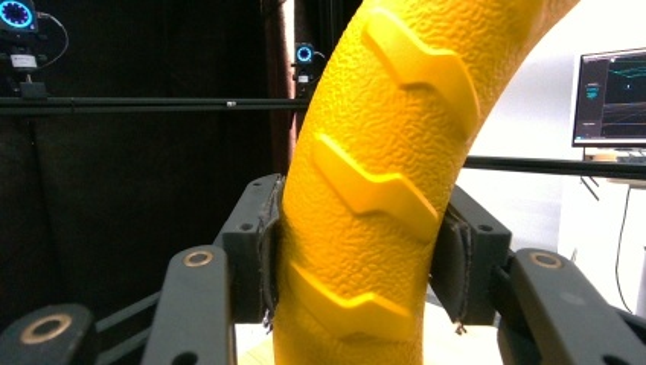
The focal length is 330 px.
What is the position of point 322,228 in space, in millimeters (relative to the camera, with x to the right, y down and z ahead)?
(0, 10, 70)

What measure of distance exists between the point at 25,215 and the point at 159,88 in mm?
491

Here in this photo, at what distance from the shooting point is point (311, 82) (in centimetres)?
139.0

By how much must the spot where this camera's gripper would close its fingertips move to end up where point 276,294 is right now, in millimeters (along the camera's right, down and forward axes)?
(-20, 20, -33)

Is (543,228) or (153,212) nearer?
(153,212)

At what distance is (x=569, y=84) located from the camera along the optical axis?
1.314 metres

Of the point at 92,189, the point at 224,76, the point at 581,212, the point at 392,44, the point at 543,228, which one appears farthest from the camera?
the point at 581,212

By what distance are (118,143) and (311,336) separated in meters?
1.086

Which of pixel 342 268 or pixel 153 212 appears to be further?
pixel 153 212

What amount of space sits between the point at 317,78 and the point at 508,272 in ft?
4.566

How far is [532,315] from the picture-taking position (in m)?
0.057

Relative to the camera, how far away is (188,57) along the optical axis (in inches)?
42.62

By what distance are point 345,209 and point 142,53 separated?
3.721 ft

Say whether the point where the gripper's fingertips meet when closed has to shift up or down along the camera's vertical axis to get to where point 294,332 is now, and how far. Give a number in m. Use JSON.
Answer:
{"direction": "down", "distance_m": 0.029}

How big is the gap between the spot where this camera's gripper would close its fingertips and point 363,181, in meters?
0.048

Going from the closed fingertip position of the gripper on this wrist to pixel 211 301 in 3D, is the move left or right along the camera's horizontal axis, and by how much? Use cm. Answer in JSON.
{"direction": "left", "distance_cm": 2.7}

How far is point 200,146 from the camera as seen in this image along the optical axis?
113.8cm

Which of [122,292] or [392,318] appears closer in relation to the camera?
[392,318]

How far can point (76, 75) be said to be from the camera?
874mm

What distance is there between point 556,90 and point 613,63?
0.185 metres

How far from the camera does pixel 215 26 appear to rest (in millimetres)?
1137

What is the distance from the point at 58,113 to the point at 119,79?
0.691 feet

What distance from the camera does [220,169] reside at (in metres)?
1.201

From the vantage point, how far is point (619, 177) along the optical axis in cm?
81.3

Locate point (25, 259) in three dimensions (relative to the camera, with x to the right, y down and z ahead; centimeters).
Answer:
(-77.1, 20.1, 85.4)

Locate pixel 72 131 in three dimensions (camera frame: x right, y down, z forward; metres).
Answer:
(-0.682, -0.138, 0.896)

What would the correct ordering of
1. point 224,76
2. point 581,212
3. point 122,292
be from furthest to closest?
point 581,212, point 224,76, point 122,292
